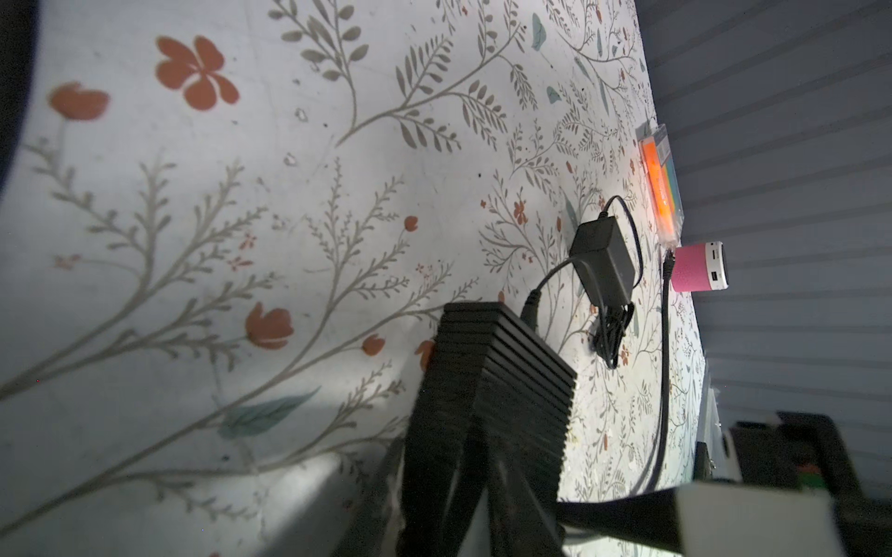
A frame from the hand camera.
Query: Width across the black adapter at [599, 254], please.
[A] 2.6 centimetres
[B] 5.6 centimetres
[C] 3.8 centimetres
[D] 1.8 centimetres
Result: C
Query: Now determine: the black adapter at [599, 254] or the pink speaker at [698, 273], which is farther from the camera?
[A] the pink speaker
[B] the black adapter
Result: A
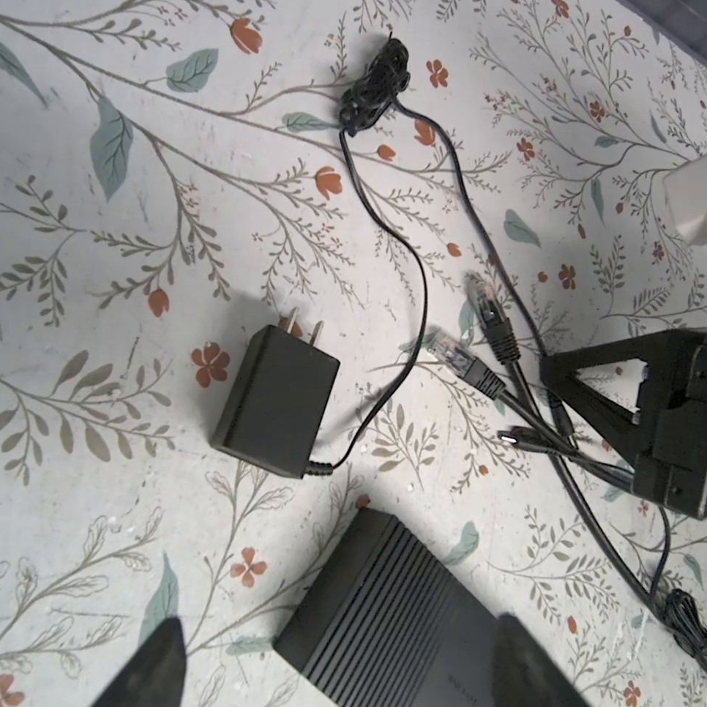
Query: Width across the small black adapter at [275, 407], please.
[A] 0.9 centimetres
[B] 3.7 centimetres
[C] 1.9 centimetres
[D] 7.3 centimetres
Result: B
